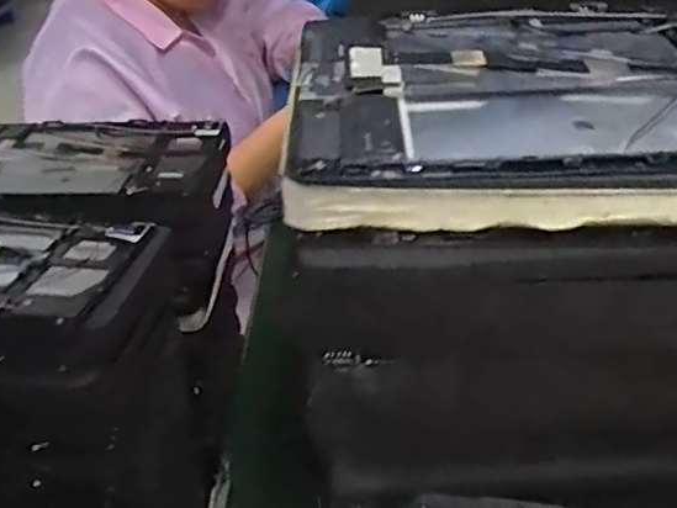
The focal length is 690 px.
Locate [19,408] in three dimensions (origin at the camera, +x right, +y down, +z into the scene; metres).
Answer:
(-0.186, 0.090, 0.391)

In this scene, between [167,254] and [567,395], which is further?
[167,254]

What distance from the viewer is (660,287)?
0.955 ft

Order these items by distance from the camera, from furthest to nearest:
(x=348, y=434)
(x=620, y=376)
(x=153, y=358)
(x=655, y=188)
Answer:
1. (x=153, y=358)
2. (x=348, y=434)
3. (x=620, y=376)
4. (x=655, y=188)

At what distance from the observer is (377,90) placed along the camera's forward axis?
0.31 m

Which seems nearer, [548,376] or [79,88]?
[548,376]

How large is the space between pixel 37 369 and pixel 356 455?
187 millimetres

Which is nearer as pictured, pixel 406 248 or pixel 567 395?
pixel 406 248

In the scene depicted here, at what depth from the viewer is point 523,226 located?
276 mm

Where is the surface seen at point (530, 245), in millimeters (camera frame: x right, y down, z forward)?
(77, -3, 280)

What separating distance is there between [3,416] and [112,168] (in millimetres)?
279

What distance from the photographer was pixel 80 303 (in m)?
0.40

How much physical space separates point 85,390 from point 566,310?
26.3 cm

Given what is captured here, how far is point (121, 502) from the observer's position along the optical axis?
425 millimetres

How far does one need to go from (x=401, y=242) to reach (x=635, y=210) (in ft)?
0.30

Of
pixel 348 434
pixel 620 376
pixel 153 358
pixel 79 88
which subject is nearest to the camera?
pixel 620 376

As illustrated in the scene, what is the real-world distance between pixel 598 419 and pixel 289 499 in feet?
0.80

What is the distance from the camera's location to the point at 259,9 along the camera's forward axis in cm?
112.9

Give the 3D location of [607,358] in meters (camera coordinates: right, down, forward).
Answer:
(0.121, 0.047, 0.316)

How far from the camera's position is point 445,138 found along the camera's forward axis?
28.6cm

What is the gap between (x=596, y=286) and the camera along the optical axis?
29.2 centimetres

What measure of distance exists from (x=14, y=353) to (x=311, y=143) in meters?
0.23

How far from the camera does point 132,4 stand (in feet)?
3.30
